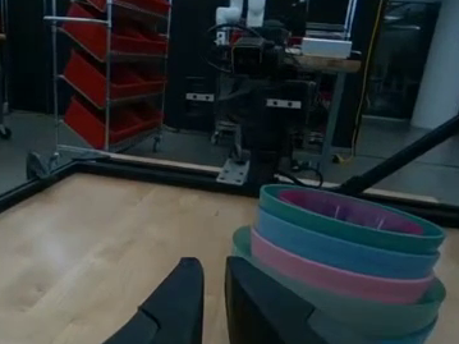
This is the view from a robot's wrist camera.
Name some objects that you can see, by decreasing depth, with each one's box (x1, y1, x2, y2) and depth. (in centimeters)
- red plastic bin: [64, 96, 161, 150], 353.5 cm
- red plastic bin: [63, 3, 167, 61], 321.4 cm
- red plastic bin: [64, 51, 165, 107], 309.4 cm
- colorful plastic bowl: [254, 208, 440, 280], 29.8 cm
- colorful plastic bowl: [252, 229, 435, 304], 29.3 cm
- colorful plastic bowl: [233, 226, 446, 339], 28.7 cm
- colorful plastic bowl: [260, 184, 445, 254], 28.6 cm

